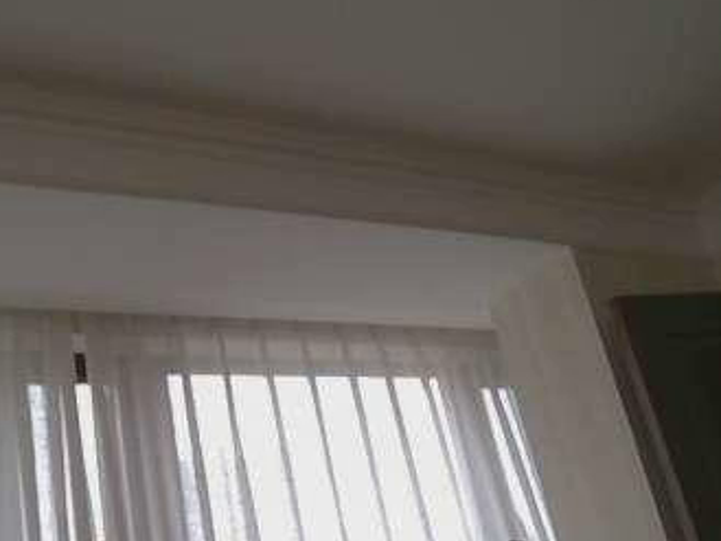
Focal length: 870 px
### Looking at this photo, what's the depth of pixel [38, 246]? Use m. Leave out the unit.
2.165

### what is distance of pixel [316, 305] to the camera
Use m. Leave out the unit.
2.882

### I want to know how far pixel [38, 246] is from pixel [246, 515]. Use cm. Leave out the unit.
113.8

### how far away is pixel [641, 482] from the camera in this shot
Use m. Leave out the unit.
2.477

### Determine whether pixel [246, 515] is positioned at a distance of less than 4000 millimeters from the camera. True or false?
True.

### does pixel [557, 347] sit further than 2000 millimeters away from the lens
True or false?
True.

